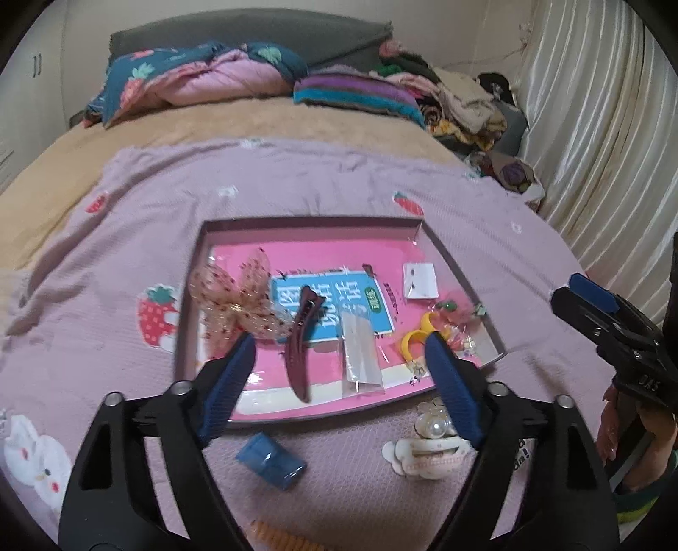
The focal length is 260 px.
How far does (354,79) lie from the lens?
36.37 inches

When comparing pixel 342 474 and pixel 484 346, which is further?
pixel 484 346

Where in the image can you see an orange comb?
[284, 536]

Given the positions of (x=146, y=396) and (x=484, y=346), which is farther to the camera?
(x=484, y=346)

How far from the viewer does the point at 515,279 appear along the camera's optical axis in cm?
35.5

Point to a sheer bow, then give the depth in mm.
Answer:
(235, 307), 222 mm

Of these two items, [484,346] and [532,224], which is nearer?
[484,346]

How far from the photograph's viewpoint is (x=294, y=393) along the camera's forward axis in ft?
0.657

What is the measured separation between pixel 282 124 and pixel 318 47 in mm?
1282

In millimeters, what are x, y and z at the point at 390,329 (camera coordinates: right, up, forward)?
(54, -62, 263)

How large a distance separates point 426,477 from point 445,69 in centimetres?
248.5

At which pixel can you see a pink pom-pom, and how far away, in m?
(458, 307), 0.260 m

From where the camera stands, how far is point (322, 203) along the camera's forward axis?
39.7cm

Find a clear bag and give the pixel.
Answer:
(360, 354)

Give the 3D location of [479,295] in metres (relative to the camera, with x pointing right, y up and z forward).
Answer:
(0.192, -0.034, 0.317)

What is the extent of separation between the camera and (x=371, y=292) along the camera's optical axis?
0.291 m

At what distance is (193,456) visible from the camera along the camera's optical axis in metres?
0.046

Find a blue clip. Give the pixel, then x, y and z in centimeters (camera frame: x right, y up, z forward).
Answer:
(271, 462), at (-4.7, -13.5, 14.2)

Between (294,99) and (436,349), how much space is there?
3.699ft

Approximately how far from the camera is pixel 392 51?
1343 millimetres

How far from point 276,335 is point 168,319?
0.117 m

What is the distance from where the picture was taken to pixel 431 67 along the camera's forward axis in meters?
1.433

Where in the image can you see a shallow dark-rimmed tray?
[305,223]
